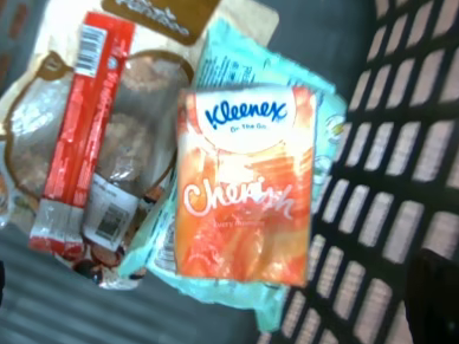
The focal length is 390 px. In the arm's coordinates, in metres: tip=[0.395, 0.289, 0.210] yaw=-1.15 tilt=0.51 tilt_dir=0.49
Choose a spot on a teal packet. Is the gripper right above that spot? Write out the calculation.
Teal packet: pixel (237, 62)
Spot straight below the gripper: (199, 231)
Gap right in the image ≈ 0.015 m
Gap up in the image ≈ 0.068 m
Image right, in the arm's axes = (cos(yaw), sin(yaw)) = (cos(-1.15), sin(-1.15)) = (0.408, -0.913)
Image up, in the arm's axes = (-sin(yaw), cos(yaw)) = (0.913, 0.408)
Move = gap right × image right + gap up × image up = 0.015 × (0.408, -0.913) + 0.068 × (0.913, 0.408) = (0.068, 0.014) m
Goal = tip + move = (0.395, 0.289) + (0.068, 0.014) = (0.463, 0.303) m
Distance to move = √(0.068² + 0.014²) = 0.069 m
Lined up (within 0.02 m)? 0.069 ≥ 0.02, so no
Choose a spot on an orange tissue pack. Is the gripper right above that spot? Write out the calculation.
Orange tissue pack: pixel (245, 125)
Spot straight below the gripper: (199, 231)
Gap right in the image ≈ 0.016 m
Gap up in the image ≈ 0.039 m
Image right, in the arm's axes = (cos(yaw), sin(yaw)) = (cos(-1.15), sin(-1.15)) = (0.408, -0.913)
Image up, in the arm's axes = (-sin(yaw), cos(yaw)) = (0.913, 0.408)
Move = gap right × image right + gap up × image up = 0.016 × (0.408, -0.913) + 0.039 × (0.913, 0.408) = (0.042, 0.001) m
Goal = tip + move = (0.395, 0.289) + (0.042, 0.001) = (0.437, 0.290) m
Distance to move = √(0.042² + 0.001²) = 0.042 m
Lined up (within 0.02 m)? 0.042 ≥ 0.02, so no
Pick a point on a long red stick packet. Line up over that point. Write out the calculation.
Long red stick packet: pixel (105, 30)
Spot straight below the gripper: (199, 231)
Gap right in the image ≈ -0.066 m
Gap up in the image ≈ 0.108 m
Image right, in the arm's axes = (cos(yaw), sin(yaw)) = (cos(-1.15), sin(-1.15)) = (0.408, -0.913)
Image up, in the arm's axes = (-sin(yaw), cos(yaw)) = (0.913, 0.408)
Move = gap right × image right + gap up × image up = -0.066 × (0.408, -0.913) + 0.108 × (0.913, 0.408) = (0.072, 0.104) m
Goal = tip + move = (0.395, 0.289) + (0.072, 0.104) = (0.467, 0.393) m
Distance to move = √(0.072² + 0.104²) = 0.126 m
Lined up already (within 0.02 m)? 0.126 ≥ 0.02, so no
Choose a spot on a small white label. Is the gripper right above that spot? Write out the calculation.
Small white label: pixel (114, 203)
Spot straight below the gripper: (199, 231)
Gap right in the image ≈ -0.058 m
Gap up in the image ≈ -0.005 m (measured in the arm's xy plane; from this camera angle, the point appears above the landing spot)
Image right, in the arm's axes = (cos(yaw), sin(yaw)) = (cos(-1.15), sin(-1.15)) = (0.408, -0.913)
Image up, in the arm's axes = (-sin(yaw), cos(yaw)) = (0.913, 0.408)
Move = gap right × image right + gap up × image up = -0.058 × (0.408, -0.913) + (-0.005) × (0.913, 0.408) = (-0.028, 0.051) m
Goal = tip + move = (0.395, 0.289) + (-0.028, 0.051) = (0.367, 0.340) m
Distance to move = √((-0.028)² + 0.051²) = 0.058 m
Lined up (within 0.02 m)? 0.058 ≥ 0.02, so no
